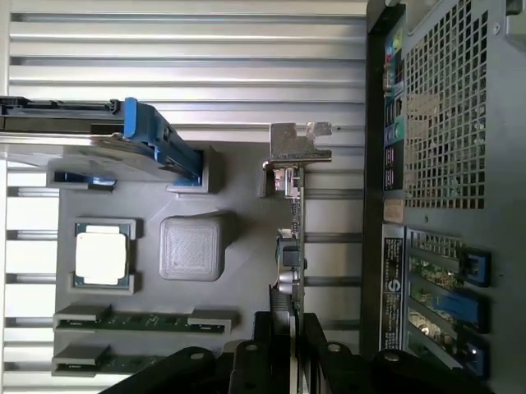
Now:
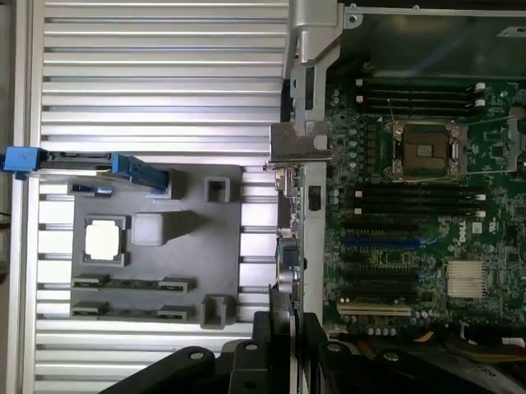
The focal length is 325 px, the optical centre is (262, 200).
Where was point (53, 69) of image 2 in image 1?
[24, 3]
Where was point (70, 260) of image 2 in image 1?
[53, 284]
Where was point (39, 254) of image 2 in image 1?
[7, 274]
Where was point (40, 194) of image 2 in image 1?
[9, 188]
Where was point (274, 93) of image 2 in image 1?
[355, 41]
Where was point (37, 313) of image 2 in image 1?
[4, 362]
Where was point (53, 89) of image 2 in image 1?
[25, 33]
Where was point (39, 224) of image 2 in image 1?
[8, 231]
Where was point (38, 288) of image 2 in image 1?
[6, 325]
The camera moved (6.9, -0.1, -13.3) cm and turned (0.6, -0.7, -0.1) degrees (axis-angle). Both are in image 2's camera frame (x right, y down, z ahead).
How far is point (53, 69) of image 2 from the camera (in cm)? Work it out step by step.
In image 1: (24, 3)
Lens distortion: small
With the camera's turn undone = (24, 3) rotated by (-0.6, 0.7, 0.1) degrees = (32, 9)
Disparity in y = 9 - 69 = -60 px
Pixels from centre = 9 - 200 = -191 px
Depth = (focal length · move down - pixels from centre · move ahead) / disparity = (325 · (-0.1) - (-191) · (-13.3)) / (-60) = (-32.5 - 2540.3) / (-60) = -2572.8 / (-60) = 42.9 cm
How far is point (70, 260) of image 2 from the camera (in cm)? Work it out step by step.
In image 1: (53, 284)
Lens distortion: small
With the camera's turn undone = (53, 284) rotated by (-0.6, 0.7, 0.1) degrees = (58, 287)
Disparity in y = 287 - 260 = 27 px
Pixels from centre = 287 - 200 = 87 px
Depth = (focal length · move down - pixels from centre · move ahead) / disparity = (325 · (-0.1) - 87 · (-13.3)) / 27 = (-32.5 - (-1157.1)) / 27 = 1124.6 / 27 = 41.7 cm
